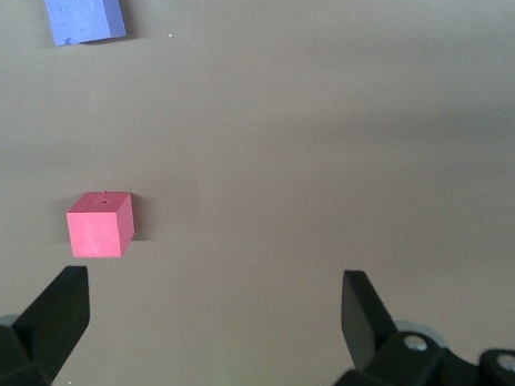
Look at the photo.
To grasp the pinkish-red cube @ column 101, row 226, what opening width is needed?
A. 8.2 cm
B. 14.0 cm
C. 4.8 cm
A.

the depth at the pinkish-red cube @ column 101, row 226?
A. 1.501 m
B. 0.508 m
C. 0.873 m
B.

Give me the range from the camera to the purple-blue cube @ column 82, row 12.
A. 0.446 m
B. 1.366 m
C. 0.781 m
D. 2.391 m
A.

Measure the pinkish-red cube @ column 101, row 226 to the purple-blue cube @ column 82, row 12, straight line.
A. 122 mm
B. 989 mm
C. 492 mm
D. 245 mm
D.

